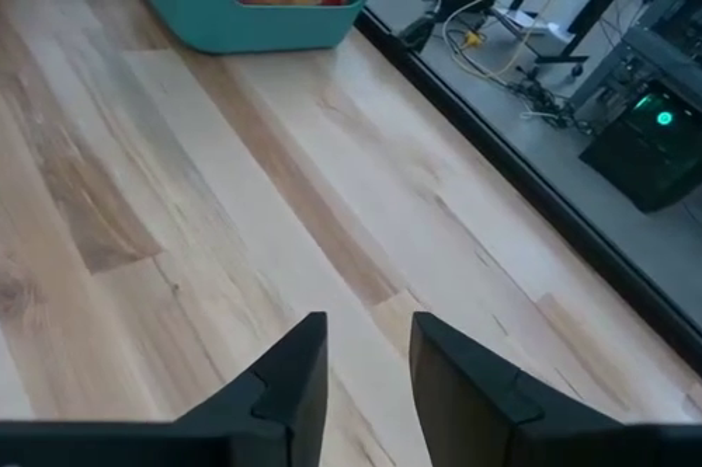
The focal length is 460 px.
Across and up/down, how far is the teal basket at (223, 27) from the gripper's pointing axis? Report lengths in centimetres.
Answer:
left by 9.4 cm, up by 9.8 cm
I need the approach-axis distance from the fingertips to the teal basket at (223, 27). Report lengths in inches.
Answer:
about 11.9 in
